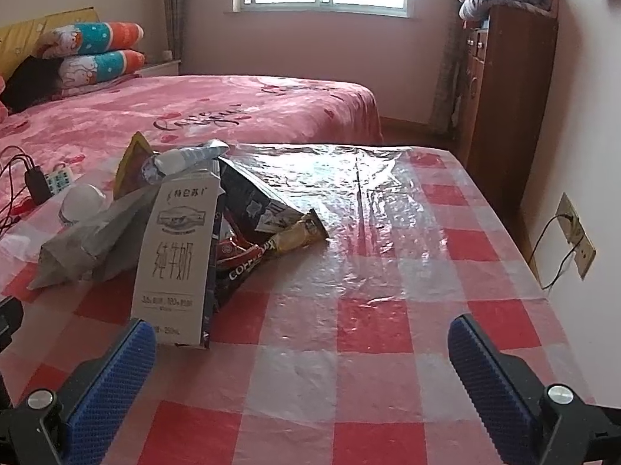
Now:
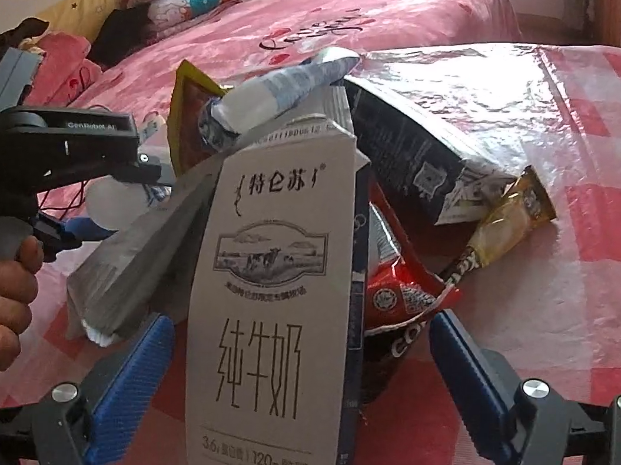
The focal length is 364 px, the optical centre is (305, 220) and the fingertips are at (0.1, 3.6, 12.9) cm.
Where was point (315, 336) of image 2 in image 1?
[198, 248]
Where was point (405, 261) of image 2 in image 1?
[238, 234]
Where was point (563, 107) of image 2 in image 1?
[356, 185]
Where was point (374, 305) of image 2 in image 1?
[221, 250]
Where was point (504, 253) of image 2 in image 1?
[292, 247]
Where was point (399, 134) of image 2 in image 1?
[243, 188]
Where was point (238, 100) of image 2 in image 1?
[166, 159]
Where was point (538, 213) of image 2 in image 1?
[315, 232]
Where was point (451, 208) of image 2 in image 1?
[264, 224]
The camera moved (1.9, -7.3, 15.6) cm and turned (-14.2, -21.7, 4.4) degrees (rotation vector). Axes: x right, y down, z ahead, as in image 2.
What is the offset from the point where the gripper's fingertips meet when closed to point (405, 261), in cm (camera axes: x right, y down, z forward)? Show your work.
In image 1: (238, 234)
Lens distortion: small
Without the rotation = (238, 234) rotated by (14.2, 21.7, -4.4) degrees = (376, 141)
Parallax in y = 141 - 261 = -120 px
Pixels from centre = 141 - 220 = -79 px
Depth = (focal length * move down - pixels from centre * move ahead) / parallax = (364 * (-7.3) - (-79) * 15.6) / (-120) = (-2657.2 - (-1232.4)) / (-120) = -1424.8 / (-120) = 11.9 cm
Right of the camera = (x - centre x) * depth / focal length = (405 - 305) * 11.9 / 364 = 3.3 cm
Down from the camera = (y - centre y) * depth / focal length = (261 - 220) * 11.9 / 364 = 1.3 cm
Offset = (right, down, depth) - fingertips = (3.3, 1.3, 11.9) - (0.1, 3.6, 12.9) = (3.2, -2.3, -1.0) cm
Between the fingers? no
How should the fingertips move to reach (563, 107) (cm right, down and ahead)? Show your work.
In image 1: (356, 185)
Lens distortion: too large to triangulate
Depth ≈ 21.4 cm
Right of the camera ≈ 19.5 cm
Down from the camera ≈ -8.5 cm
Offset = (right, down, depth) - fingertips = (19.5, -8.5, 21.4) - (0.1, 3.6, 12.9) = (19.4, -12.1, 8.5) cm
Between the fingers? no
